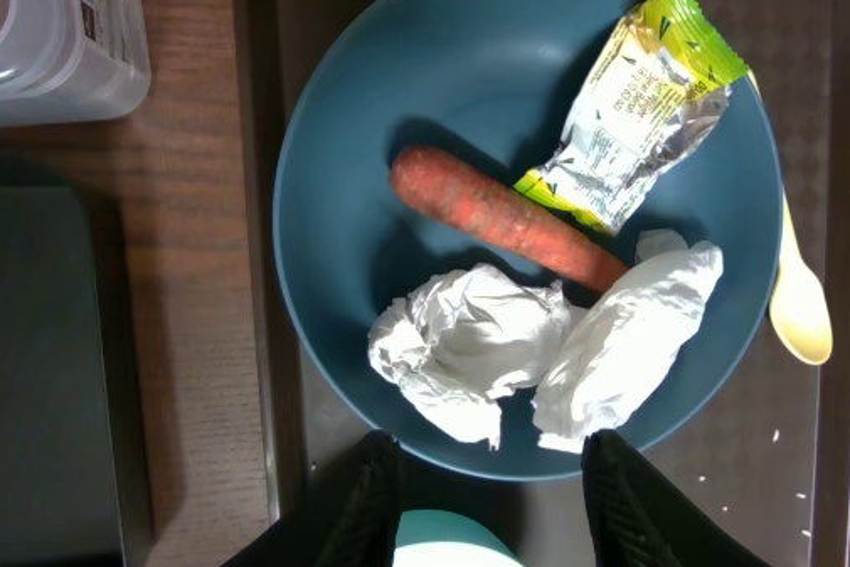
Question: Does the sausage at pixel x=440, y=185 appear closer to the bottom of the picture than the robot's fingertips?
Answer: No

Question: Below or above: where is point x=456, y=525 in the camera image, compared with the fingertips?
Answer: Below

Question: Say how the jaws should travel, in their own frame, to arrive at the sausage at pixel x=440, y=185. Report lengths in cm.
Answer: 1.8cm to the left, 0.5cm up and 13.7cm forward

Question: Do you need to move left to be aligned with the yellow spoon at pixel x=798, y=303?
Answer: No

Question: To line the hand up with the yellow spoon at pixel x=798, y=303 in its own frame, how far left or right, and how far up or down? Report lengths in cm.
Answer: 16.2cm to the right and 7.0cm down

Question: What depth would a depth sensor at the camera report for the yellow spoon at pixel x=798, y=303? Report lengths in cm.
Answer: About 28.2cm

